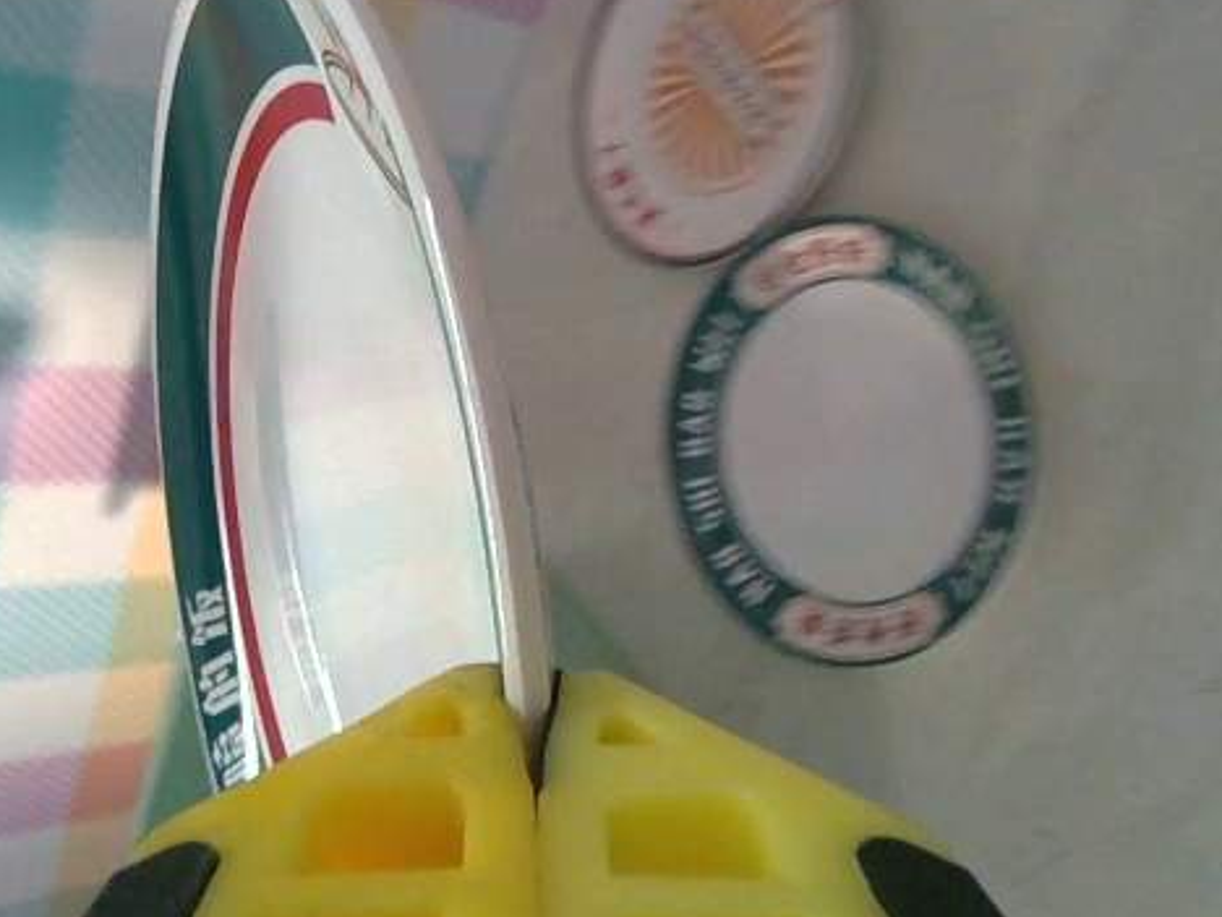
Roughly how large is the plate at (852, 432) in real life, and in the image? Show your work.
Real size: about 18.0 cm
Edges: (812, 224), (889, 659)
Size in the image = sqrt((889 - 812)^2 + (659 - 224)^2) = 442 px
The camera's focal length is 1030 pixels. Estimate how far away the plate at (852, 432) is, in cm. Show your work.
Depth = focal length * real size / size in the image = 1030 * 18.0 / 442 = 41.9 cm
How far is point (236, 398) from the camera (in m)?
0.212
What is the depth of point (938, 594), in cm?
38.4
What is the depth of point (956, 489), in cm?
38.5
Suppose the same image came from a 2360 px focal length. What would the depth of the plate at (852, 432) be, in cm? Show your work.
Depth = focal length * real size / size in the image = 2360 * 18.0 / 442 = 96.1 cm
